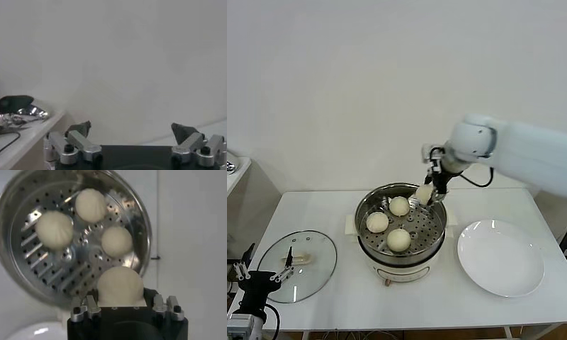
The z-distance from the camera to the spot at pixel <38, 114> is 69.8 cm.
Seen from the camera, the spot at pixel <72, 75> lies at a depth of 71.6 cm.
The spot at pixel <109, 82> lies at roughly 70.3 cm from the camera.
The camera sees the spot at pixel <150, 27> at a depth of 64.2 cm.
The estimated depth of the spot at pixel <23, 16> from the camera is 69.2 cm.
Looking through the camera, the spot at pixel <20, 52> is about 72.4 cm away.
Seen from the camera, the spot at pixel <105, 109> lies at a depth of 72.8 cm.
